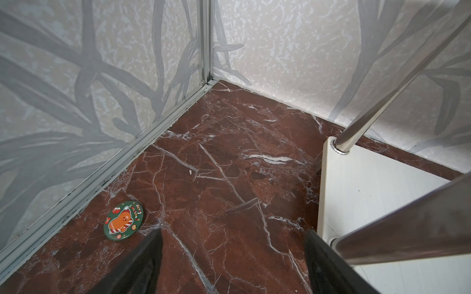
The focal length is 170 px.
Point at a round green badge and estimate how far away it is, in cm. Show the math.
Pixel: (123, 221)
Opposite edges: (112, 209), (135, 231)
Size in pixels = √((135 − 112)² + (231 − 209)²) = 32 px
True size ≈ 4.6 cm
Depth = focal length × true size ÷ size in pixels = 170 × 4.6 ÷ 32 = 24.4 cm
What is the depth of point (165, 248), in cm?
22.0
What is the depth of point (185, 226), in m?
0.24
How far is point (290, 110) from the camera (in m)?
0.44
